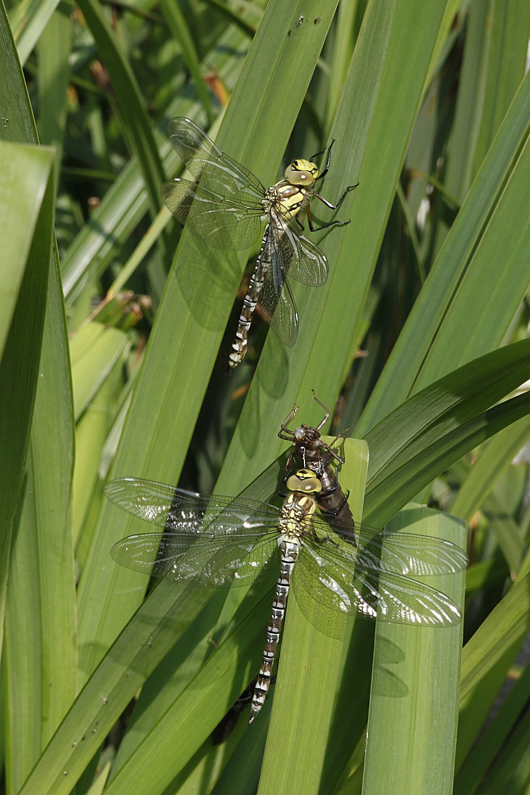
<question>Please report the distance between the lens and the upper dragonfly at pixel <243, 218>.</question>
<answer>23.9cm</answer>
